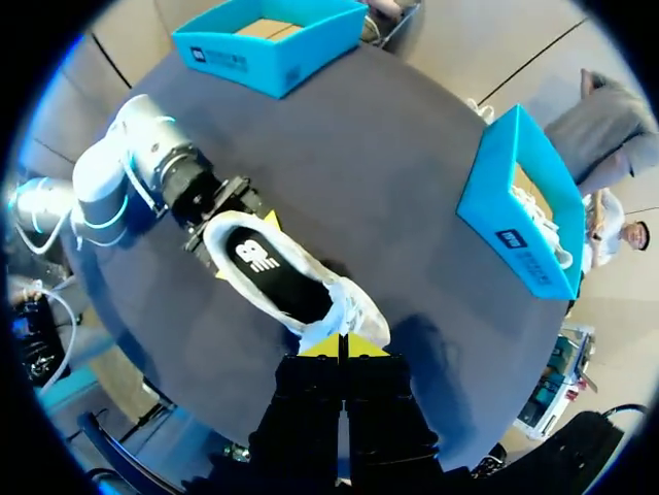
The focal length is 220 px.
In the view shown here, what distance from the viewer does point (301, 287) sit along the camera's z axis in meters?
0.298

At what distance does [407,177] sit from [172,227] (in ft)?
1.416

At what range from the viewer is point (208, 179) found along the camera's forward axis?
206 mm

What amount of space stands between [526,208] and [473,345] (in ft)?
1.004

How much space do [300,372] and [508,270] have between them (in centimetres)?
50.8

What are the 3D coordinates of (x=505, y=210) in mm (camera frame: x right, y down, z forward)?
(258, -68, 273)

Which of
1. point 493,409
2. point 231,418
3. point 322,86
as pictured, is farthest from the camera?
point 493,409

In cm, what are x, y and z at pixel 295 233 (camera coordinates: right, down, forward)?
(-7.5, -3.1, 32.8)

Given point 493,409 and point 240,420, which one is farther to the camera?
point 493,409

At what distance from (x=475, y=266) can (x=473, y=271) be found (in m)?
0.012

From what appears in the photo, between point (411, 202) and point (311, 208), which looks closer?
point (311, 208)

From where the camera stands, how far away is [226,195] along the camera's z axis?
0.251m

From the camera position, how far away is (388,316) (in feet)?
1.126

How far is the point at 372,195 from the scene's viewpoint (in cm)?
35.0

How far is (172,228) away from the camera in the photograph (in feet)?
0.959

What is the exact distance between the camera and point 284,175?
0.329 metres

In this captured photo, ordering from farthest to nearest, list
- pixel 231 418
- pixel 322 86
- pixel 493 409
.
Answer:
pixel 493 409 > pixel 322 86 > pixel 231 418

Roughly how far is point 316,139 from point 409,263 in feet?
0.878

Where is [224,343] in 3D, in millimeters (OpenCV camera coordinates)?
(-197, 149, 298)

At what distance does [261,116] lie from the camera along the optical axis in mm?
327

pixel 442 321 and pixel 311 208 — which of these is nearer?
pixel 311 208

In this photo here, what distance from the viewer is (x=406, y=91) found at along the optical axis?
1.254 feet

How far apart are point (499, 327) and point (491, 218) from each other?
0.262 meters
